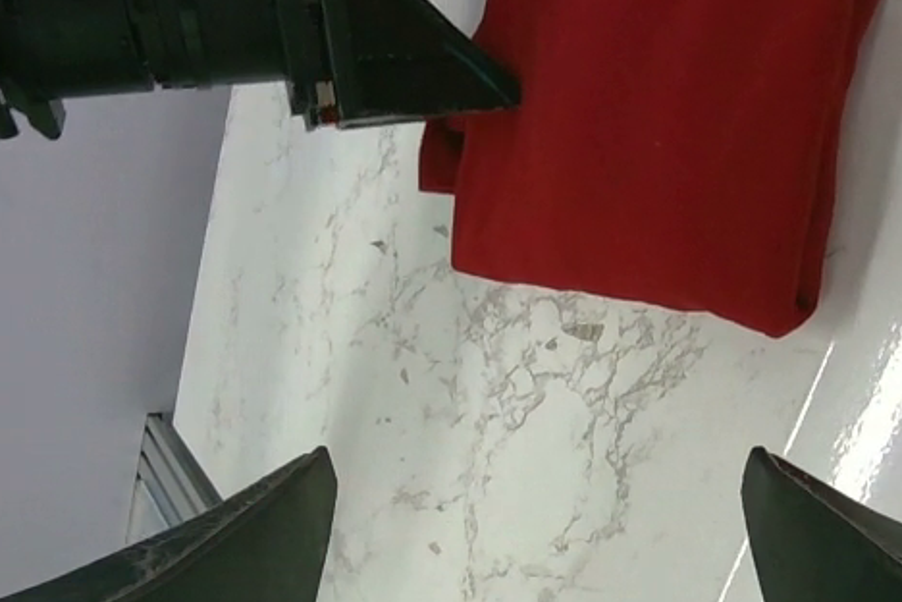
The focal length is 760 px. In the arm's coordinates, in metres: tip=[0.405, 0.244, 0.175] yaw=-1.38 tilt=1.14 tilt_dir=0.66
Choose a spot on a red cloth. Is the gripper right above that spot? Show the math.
Red cloth: pixel (679, 39)
Going straight down, the gripper lands at: (859, 451)
Error right in the picture ≈ -0.044 m
Error up in the picture ≈ 0.153 m
Picture right, in the arm's axes = (cos(yaw), sin(yaw)) = (cos(-1.38), sin(-1.38)) = (0.190, -0.982)
Picture up, in the arm's axes = (-sin(yaw), cos(yaw)) = (0.982, 0.190)
Move = error right × picture right + error up × picture up = -0.044 × (0.190, -0.982) + 0.153 × (0.982, 0.190) = (0.142, 0.072) m
New position = tip + move = (0.405, 0.244) + (0.142, 0.072) = (0.547, 0.316) m
Distance to move = √(0.142² + 0.072²) = 0.159 m
Lined up (within 0.02 m)? 0.159 ≥ 0.02, so no
